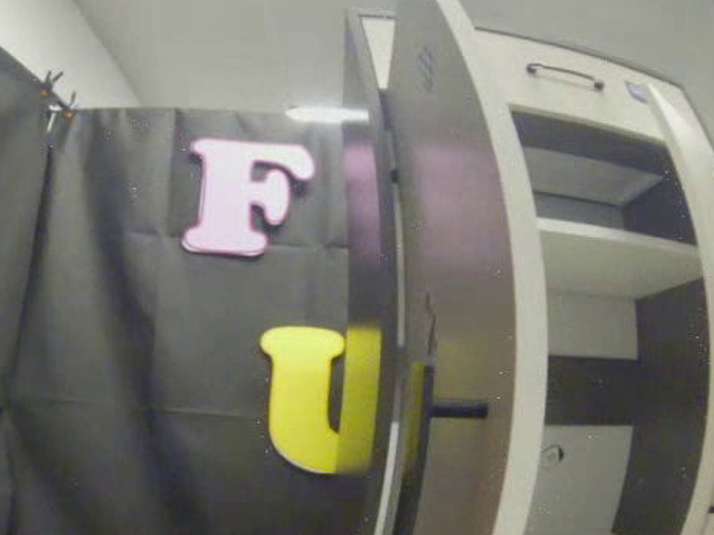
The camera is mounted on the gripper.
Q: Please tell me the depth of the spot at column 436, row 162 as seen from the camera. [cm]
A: ~37.5 centimeters
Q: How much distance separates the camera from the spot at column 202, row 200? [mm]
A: ~1046 millimeters
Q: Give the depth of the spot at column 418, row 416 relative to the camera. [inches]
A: ~9.5 inches
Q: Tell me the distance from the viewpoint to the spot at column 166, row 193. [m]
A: ~1.033 meters
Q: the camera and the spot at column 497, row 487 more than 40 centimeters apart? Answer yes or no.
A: no
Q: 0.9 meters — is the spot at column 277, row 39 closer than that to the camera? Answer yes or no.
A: no
